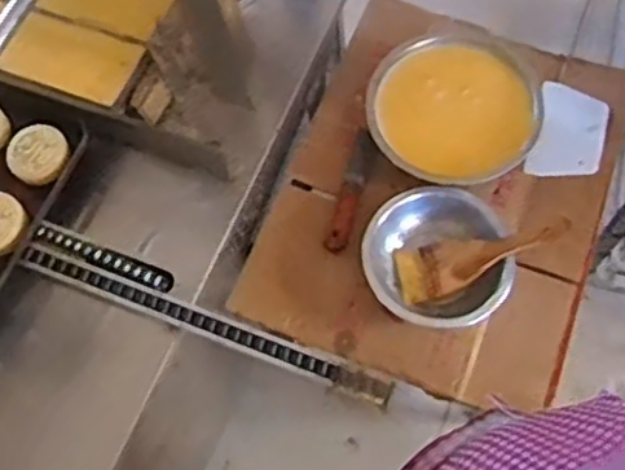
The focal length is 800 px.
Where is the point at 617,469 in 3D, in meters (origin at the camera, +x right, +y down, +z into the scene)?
(0.123, 0.094, 0.323)

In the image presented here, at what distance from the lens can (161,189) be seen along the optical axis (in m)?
1.007

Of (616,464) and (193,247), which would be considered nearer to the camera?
(616,464)

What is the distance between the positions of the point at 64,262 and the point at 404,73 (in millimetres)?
488

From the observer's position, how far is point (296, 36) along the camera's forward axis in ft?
3.587

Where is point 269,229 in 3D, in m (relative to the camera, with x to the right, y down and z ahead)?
(-0.059, -0.007, 1.104)

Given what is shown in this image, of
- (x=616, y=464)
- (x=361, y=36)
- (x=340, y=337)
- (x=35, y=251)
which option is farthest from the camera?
(x=361, y=36)

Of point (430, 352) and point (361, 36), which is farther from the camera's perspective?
point (361, 36)

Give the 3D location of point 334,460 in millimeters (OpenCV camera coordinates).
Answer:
(41, 409, 1478)

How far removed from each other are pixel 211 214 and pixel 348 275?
200 millimetres

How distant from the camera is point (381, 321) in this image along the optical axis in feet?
3.384

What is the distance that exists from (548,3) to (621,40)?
0.373 meters

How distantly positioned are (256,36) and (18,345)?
49.8cm

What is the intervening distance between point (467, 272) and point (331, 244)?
18.1 centimetres

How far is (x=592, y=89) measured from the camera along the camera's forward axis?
3.773 feet

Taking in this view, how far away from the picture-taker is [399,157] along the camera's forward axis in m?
1.021

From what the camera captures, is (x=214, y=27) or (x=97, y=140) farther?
(x=97, y=140)

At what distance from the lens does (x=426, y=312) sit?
40.46 inches

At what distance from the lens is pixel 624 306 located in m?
1.487

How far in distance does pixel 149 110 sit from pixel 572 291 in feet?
1.910

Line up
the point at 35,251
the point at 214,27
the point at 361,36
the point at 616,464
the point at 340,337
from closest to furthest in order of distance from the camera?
the point at 616,464 → the point at 214,27 → the point at 35,251 → the point at 340,337 → the point at 361,36

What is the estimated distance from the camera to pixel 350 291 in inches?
41.40

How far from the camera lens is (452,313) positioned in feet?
3.342
